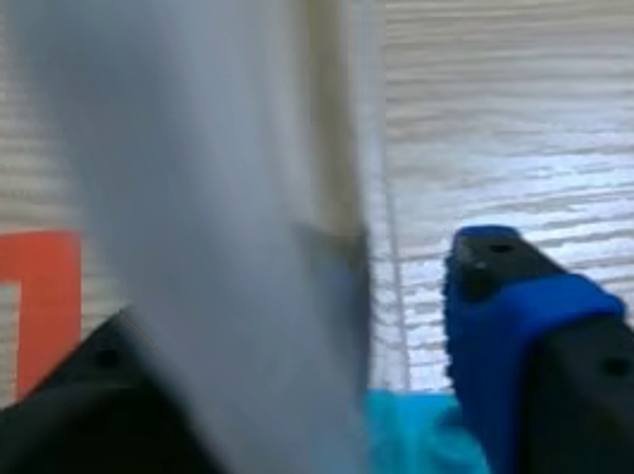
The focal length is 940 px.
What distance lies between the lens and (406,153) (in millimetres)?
192

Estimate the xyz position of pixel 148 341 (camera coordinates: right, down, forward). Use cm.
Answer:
(-1.7, 1.1, 10.2)

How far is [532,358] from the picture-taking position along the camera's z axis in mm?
97

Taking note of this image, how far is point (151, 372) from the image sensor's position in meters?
0.098

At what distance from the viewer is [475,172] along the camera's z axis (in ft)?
0.624

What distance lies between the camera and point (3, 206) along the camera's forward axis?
0.186m

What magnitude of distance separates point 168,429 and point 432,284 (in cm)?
8.7

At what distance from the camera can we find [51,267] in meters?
0.179

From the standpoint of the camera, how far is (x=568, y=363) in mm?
89

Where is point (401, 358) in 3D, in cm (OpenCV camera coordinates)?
(1.6, 2.2, 17.2)

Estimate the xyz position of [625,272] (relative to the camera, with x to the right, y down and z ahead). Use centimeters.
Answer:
(6.1, 0.7, 18.0)

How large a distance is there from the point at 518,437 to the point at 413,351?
6.9 centimetres

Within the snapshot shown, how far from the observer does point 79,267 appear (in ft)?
0.589

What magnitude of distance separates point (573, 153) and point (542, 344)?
0.106 m

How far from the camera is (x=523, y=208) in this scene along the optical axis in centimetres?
18.6
